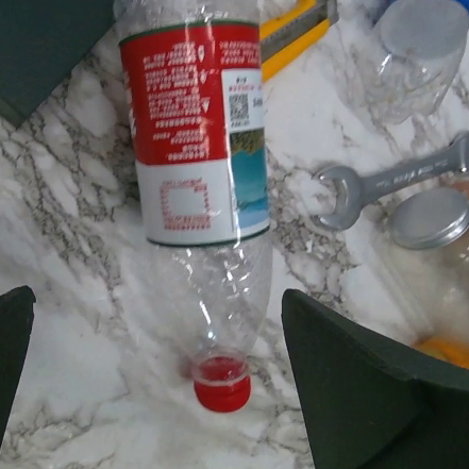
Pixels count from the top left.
Prompt: Compared with the blue-capped bottle at (409, 59), does the red cap at (218, 397) have more room between it and the photo's bottom edge? Format: JSON
Response: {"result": "no"}

Prompt: Would you agree or disagree with calling it a mistake to say the blue-capped bottle at (409, 59) is right of the gripper from the camera's view? Format: JSON
Response: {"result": "disagree"}

Prompt: Would swinging the camera left bring the blue-capped bottle at (409, 59) closer to the middle of the image? Format: JSON
Response: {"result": "no"}

